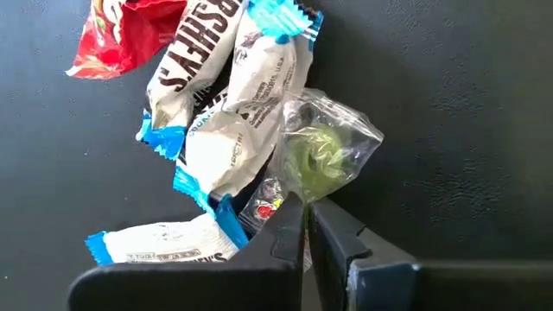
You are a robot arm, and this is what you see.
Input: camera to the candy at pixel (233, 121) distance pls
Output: Depth: 4.0 inches.
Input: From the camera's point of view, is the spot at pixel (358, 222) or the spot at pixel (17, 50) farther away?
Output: It's the spot at pixel (17, 50).
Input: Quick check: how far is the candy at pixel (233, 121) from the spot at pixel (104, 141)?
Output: I'd say 3.5 inches.
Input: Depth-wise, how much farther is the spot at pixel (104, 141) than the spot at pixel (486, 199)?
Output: Close to 1.9 inches.
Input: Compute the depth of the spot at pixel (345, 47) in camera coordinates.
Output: The spot at pixel (345, 47) sits about 4.1 inches away.
